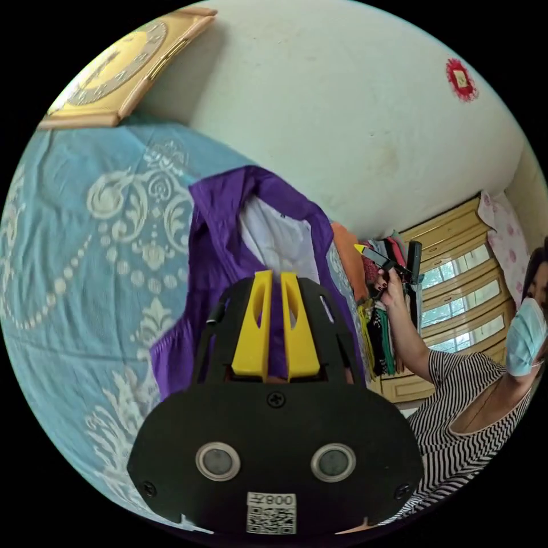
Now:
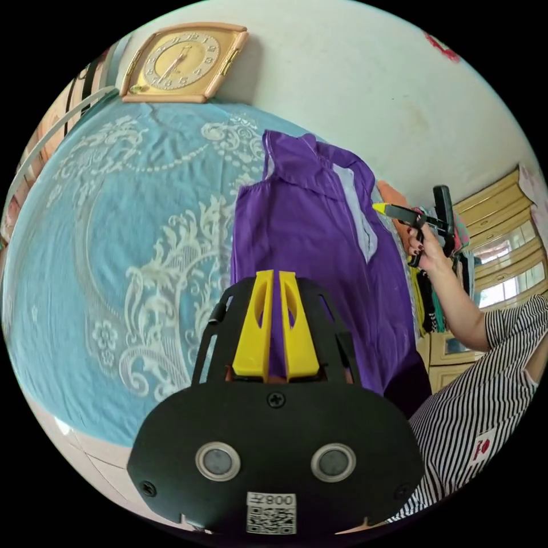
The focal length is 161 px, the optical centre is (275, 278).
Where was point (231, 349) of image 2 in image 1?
on the gripper
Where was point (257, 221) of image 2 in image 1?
hidden
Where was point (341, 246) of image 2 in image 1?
hidden
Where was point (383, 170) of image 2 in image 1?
[335, 209]
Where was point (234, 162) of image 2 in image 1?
[135, 276]
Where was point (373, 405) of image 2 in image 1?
on the gripper
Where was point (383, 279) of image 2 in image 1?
hidden
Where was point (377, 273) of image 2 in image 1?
hidden
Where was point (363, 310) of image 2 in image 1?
hidden
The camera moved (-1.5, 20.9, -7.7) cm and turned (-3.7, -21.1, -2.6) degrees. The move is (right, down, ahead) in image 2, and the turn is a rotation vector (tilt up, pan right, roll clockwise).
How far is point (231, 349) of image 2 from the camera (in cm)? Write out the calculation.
Same point in image 1: it moves with the camera, so can't triangulate
Estimated depth ≈ 6.9 cm
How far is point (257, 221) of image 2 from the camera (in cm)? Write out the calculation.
Same point in image 1: hidden, so can't triangulate
Estimated depth ≈ 22.9 cm
